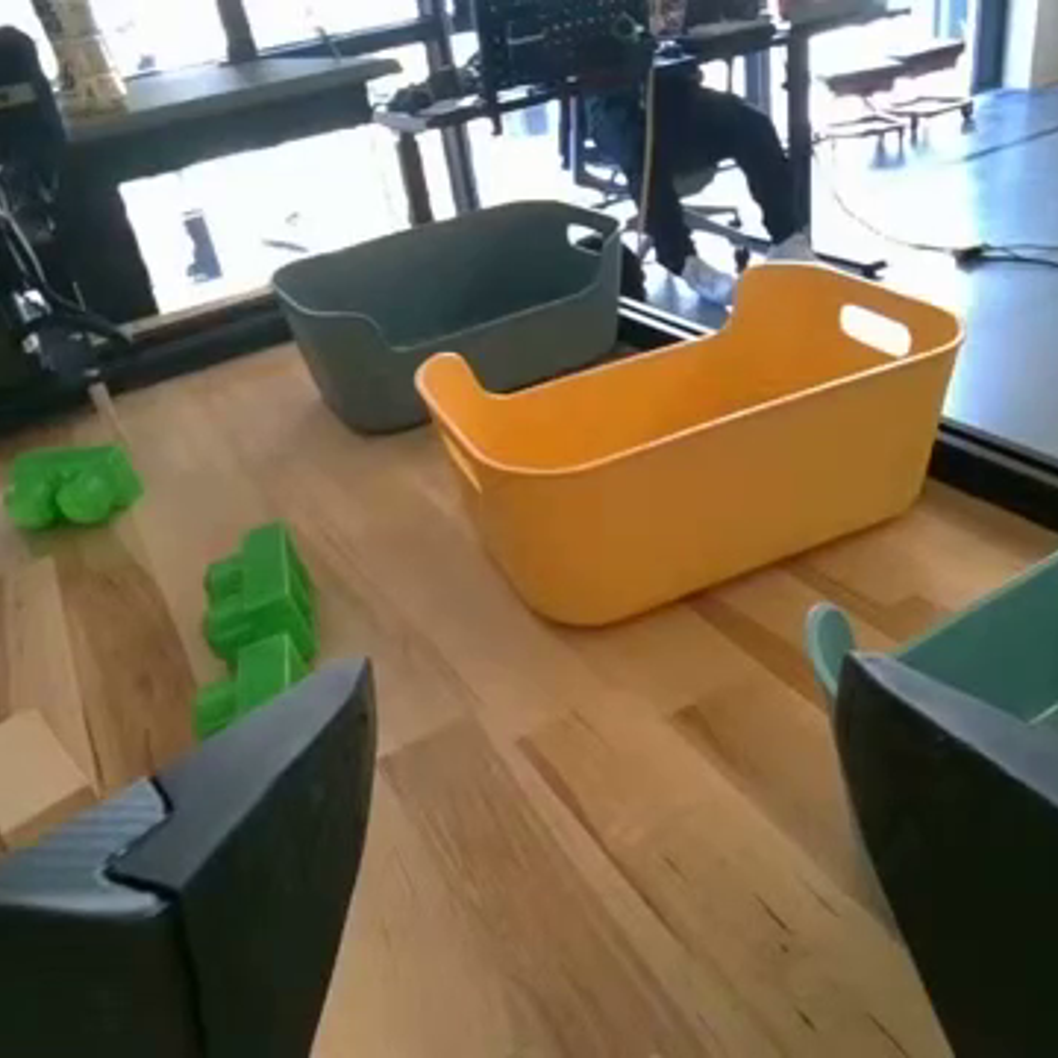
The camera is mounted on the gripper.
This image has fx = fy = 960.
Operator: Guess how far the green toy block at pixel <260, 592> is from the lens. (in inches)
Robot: The green toy block at pixel <260, 592> sits about 14.9 in away.
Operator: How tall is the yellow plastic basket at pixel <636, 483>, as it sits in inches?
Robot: I'd say 3.2 in.
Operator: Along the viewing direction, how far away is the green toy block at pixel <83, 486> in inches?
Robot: Estimated at 20.0 in.
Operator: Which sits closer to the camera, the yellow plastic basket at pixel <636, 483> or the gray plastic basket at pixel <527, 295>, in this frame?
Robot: Closer: the yellow plastic basket
